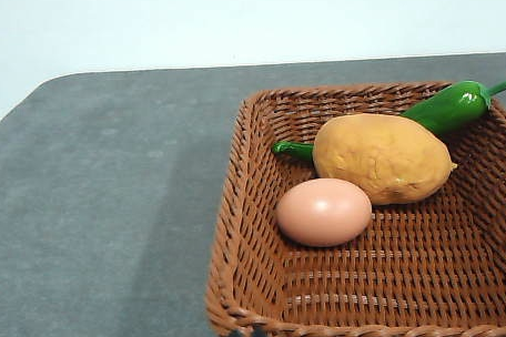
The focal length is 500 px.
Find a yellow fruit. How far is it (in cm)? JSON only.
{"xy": [387, 155], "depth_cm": 32.6}
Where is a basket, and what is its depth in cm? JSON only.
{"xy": [462, 294], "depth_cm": 28.7}
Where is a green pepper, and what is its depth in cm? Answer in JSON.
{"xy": [458, 103], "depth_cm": 36.8}
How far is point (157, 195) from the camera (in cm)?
41.4
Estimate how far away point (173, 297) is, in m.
0.31
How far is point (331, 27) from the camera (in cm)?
68.2
